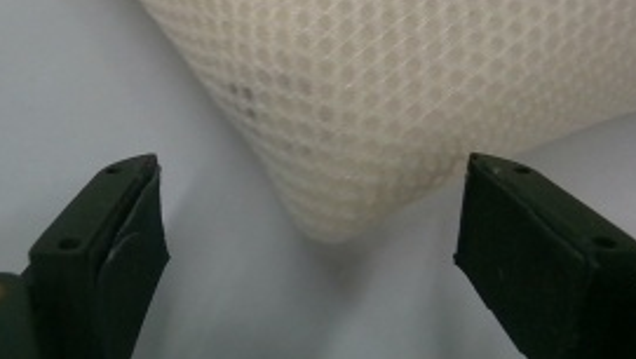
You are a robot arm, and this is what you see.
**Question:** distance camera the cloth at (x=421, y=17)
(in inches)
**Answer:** 4.0 inches

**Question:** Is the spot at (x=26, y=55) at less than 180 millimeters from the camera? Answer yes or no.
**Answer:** yes

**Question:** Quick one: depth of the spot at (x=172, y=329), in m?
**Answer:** 0.115 meters

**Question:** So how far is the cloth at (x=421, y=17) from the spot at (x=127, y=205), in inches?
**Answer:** 2.6 inches

